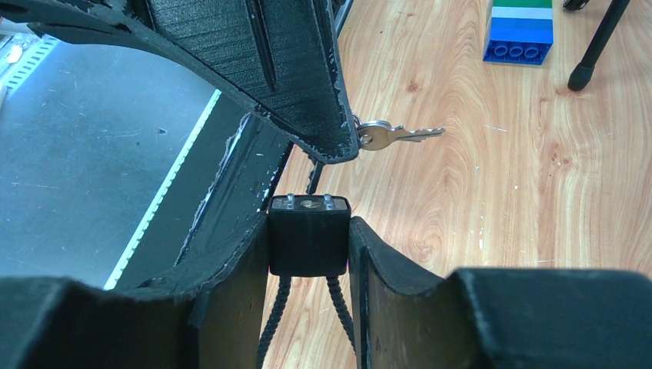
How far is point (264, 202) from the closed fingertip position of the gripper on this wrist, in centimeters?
21.4

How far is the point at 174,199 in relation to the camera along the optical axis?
1.218 ft

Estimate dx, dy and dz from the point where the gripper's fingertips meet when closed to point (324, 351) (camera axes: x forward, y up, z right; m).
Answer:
(0.132, -0.127, 0.008)

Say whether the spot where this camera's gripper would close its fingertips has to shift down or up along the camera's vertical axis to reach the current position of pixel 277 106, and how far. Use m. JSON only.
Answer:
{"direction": "up", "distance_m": 0.043}

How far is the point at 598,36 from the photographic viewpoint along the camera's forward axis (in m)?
0.317

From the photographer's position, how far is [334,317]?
0.293m

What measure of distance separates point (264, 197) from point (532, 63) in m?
0.346

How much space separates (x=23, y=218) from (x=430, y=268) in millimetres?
470

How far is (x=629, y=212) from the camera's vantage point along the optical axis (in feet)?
0.964

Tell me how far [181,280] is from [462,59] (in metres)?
0.424

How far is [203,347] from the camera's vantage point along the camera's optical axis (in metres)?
0.064

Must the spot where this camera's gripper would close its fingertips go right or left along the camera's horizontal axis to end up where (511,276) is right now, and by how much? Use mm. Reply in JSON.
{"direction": "right", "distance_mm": 26}

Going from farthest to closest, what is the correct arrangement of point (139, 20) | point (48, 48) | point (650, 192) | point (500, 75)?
point (48, 48)
point (500, 75)
point (650, 192)
point (139, 20)

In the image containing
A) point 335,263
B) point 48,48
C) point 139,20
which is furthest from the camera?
point 48,48

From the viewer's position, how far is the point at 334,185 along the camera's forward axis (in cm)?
35.2

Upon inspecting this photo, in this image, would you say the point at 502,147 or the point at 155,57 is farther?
the point at 155,57

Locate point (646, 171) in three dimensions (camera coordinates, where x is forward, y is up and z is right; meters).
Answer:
(0.308, 0.010, 0.305)

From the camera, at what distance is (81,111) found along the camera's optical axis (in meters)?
0.465

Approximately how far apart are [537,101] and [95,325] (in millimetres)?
429

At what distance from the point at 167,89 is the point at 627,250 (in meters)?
0.540

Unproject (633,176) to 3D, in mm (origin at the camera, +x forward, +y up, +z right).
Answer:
(308, 6, 293)

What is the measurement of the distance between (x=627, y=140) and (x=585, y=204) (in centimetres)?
8.9

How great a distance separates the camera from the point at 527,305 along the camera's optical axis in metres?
0.032

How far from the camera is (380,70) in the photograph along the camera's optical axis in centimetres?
41.5

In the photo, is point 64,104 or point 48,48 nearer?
point 64,104

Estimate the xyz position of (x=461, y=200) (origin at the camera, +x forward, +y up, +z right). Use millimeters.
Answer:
(323, -17, 137)

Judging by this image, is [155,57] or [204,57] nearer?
[204,57]
